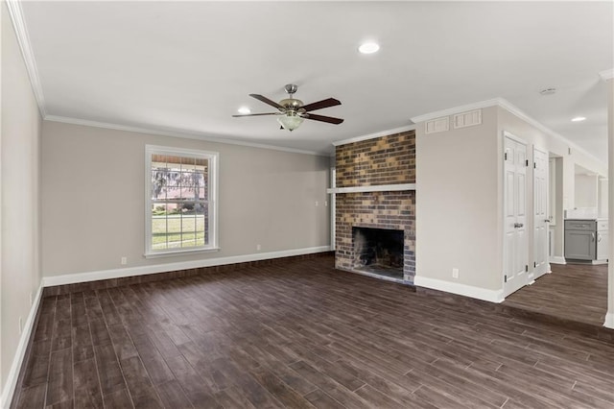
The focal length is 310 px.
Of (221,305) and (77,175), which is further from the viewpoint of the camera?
(77,175)

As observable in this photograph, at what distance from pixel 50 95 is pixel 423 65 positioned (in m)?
4.19

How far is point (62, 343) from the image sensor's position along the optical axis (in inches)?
115

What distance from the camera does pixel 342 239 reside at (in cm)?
619

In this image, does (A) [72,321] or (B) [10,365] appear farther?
(A) [72,321]

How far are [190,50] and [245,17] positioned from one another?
2.35ft

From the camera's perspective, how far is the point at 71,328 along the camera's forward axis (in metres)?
3.26

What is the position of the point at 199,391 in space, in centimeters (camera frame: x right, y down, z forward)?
(-75, 130, 216)

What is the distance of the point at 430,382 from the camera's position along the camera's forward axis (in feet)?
7.39

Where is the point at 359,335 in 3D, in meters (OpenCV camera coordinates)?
(0.52, 1.30, 3.06)

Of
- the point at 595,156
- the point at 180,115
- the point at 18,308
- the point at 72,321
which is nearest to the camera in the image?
the point at 18,308

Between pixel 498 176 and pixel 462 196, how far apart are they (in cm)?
48

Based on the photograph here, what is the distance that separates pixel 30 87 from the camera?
3.17 m

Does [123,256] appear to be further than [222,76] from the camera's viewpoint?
Yes

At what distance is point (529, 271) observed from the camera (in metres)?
4.59

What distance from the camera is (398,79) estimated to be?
315 cm

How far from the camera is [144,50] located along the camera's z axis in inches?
101

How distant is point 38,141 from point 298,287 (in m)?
4.11

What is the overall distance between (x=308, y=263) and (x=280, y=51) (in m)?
4.93

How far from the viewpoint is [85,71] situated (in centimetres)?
300

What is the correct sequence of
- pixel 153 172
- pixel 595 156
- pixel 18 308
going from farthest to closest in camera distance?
pixel 595 156 → pixel 153 172 → pixel 18 308

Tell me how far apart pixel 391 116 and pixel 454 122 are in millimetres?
837

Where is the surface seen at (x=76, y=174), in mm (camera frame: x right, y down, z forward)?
(-3519, -461, 4711)
